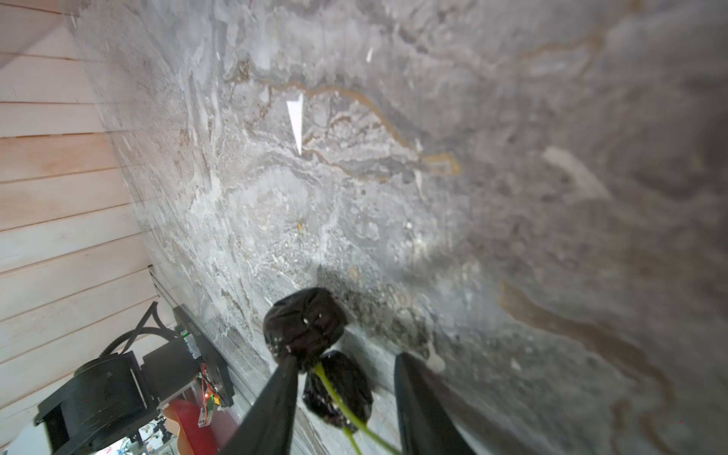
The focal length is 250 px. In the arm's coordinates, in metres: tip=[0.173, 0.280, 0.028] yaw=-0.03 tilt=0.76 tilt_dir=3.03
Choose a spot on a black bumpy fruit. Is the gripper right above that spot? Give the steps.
Black bumpy fruit: pixel (304, 321)
Where the gripper would land: (370, 341)
Offset right in the image ≈ -0.017 m
Offset up in the image ≈ 0.012 m
Image right, in the arm's axes = (cos(yaw), sin(yaw)) = (cos(-0.03), sin(-0.03)) = (1.000, -0.030)
Image up, in the arm's axes = (-sin(yaw), cos(yaw)) = (0.030, 1.000)
Move = offset right * image right + offset up * image up = -0.017 * (1.000, -0.030) + 0.012 * (0.030, 1.000) = (-0.017, 0.013) m
New position = tip + move = (0.173, 0.280) + (-0.017, 0.013) = (0.156, 0.293) m
Distance to move = sqrt((-0.017)^2 + 0.013^2) = 0.021 m
Lined up (within 0.02 m)? 0.021 >= 0.02, so no
